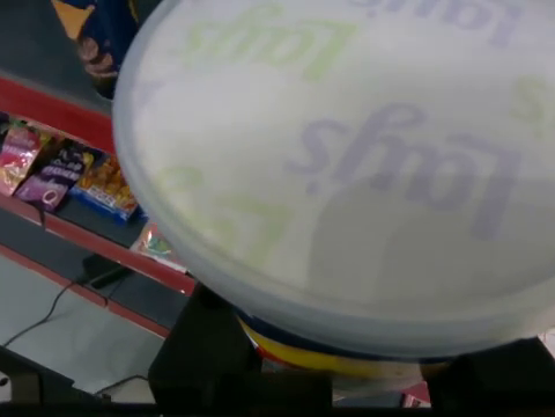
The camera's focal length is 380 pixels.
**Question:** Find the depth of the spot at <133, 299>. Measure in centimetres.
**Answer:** 115.4

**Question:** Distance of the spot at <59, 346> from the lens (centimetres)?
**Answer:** 119.6

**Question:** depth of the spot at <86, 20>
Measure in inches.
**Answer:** 12.4

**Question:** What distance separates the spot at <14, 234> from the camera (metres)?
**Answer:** 1.276

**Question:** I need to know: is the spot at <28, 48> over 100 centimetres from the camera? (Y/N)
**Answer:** N.

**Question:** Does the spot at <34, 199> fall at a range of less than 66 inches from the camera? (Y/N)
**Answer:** Y.

